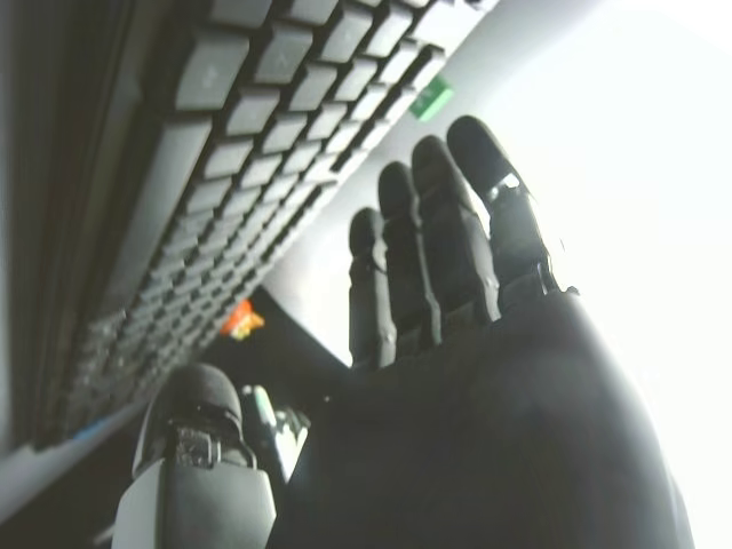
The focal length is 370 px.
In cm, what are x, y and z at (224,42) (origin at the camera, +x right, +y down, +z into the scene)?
(-3.8, -5.8, 8.6)

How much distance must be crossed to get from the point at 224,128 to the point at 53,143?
0.144 ft

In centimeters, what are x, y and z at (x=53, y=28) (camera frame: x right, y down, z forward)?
(-7.0, -5.4, 7.4)

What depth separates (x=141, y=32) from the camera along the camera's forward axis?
0.252 feet

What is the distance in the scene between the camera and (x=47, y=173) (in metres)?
0.10

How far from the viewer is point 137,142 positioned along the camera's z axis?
0.324 feet

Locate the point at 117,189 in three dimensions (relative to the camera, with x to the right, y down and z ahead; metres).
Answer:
(-0.081, -0.030, 0.111)

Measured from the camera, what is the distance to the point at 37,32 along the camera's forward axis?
0.07 m

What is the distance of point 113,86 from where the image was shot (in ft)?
0.27

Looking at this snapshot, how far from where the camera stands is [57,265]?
0.13 metres

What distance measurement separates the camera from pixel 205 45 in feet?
0.27

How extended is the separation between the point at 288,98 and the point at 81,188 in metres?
0.07

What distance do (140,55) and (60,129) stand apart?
0.116 feet

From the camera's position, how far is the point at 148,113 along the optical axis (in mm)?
93

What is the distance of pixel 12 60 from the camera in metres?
0.07

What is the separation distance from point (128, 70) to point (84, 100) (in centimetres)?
1.5
